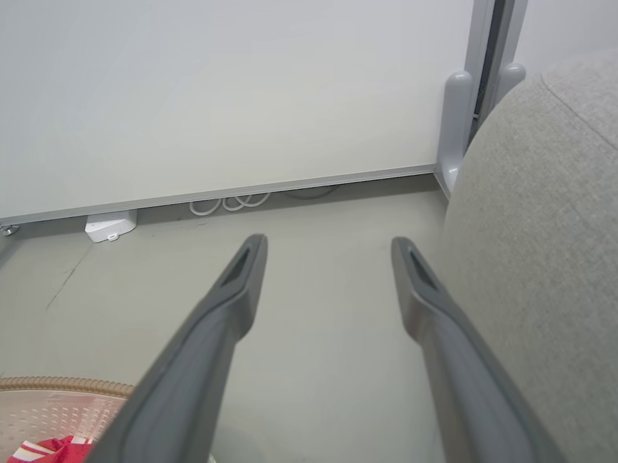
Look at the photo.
**Question:** Checking: how far is the point at [357, 217] from my camera right now? Reply in plain English.
**Answer:** Seen from the camera, the point at [357, 217] lies at a depth of 62.4 cm.

**Question:** Camera distance of the point at [62, 207]? Reply in plain English.
**Answer:** The photo places the point at [62, 207] at a depth of 65.3 cm.

**Question:** Report the depth difference of the point at [232, 155] with respect to the point at [577, 441]. Reply in plain English.
**Answer:** The extra depth of the point at [232, 155] over the point at [577, 441] is 43.5 cm.

**Question:** Guess how far the point at [402, 85] is from the lens. Reply in plain English.
**Answer:** In this image, the depth of the point at [402, 85] is roughly 47.2 cm.

